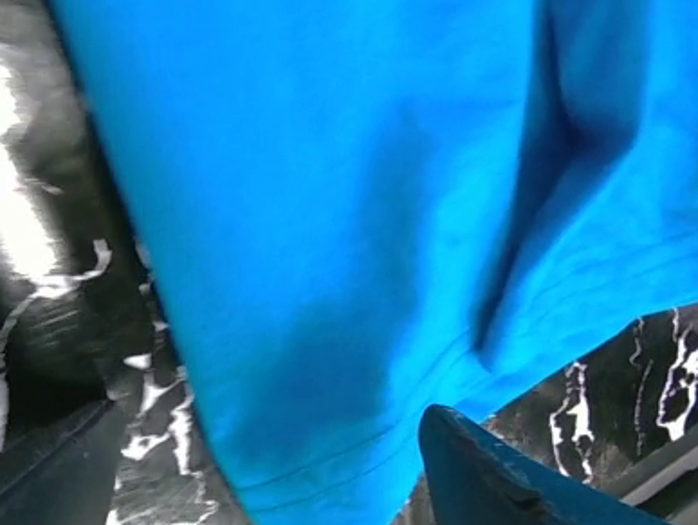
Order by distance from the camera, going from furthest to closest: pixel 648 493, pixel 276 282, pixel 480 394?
pixel 648 493 > pixel 480 394 > pixel 276 282

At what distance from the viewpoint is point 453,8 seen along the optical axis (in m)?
0.157

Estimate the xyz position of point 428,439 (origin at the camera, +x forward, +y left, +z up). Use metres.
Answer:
(0.148, -0.017, -0.037)

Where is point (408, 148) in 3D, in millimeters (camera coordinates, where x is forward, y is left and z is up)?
(161, -13, 25)

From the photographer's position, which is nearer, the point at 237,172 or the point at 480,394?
the point at 237,172

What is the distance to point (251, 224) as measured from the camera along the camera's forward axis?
0.148m

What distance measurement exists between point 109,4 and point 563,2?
110mm

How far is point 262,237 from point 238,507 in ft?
0.234

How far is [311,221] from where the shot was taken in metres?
0.154

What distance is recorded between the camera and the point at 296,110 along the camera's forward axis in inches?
5.77

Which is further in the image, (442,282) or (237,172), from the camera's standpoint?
(442,282)

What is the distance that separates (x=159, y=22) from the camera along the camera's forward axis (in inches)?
5.03

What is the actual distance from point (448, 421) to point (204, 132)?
2.87 inches

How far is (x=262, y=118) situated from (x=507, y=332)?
0.087 metres

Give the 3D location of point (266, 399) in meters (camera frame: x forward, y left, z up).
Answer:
(0.159, 0.019, -0.031)

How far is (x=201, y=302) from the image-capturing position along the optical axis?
0.480 ft

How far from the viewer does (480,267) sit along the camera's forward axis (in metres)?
0.180

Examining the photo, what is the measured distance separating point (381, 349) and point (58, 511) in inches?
3.24

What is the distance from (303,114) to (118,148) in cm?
3.9

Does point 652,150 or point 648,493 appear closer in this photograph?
point 652,150

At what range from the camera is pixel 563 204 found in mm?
189

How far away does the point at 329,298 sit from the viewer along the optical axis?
16.0cm

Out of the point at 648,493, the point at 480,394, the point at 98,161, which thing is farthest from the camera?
the point at 648,493
